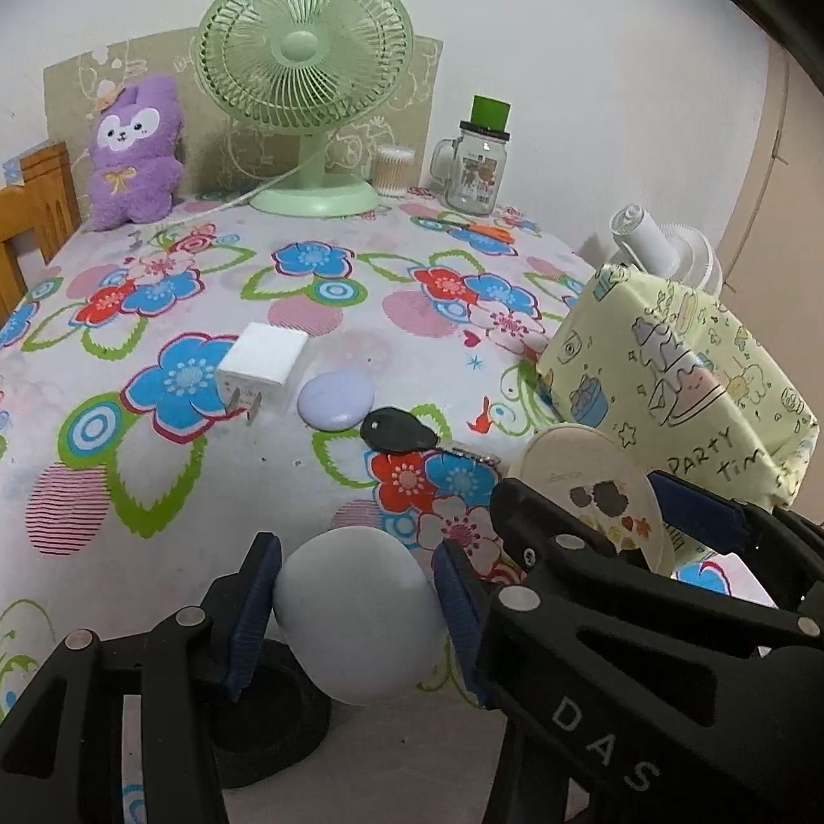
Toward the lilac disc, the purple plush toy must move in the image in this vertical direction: down.
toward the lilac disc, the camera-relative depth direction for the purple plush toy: closer
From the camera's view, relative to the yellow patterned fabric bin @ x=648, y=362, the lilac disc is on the left.
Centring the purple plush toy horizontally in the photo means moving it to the right.
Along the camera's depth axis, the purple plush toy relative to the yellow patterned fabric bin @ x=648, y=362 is farther.
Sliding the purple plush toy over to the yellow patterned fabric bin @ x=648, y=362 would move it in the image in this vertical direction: down.
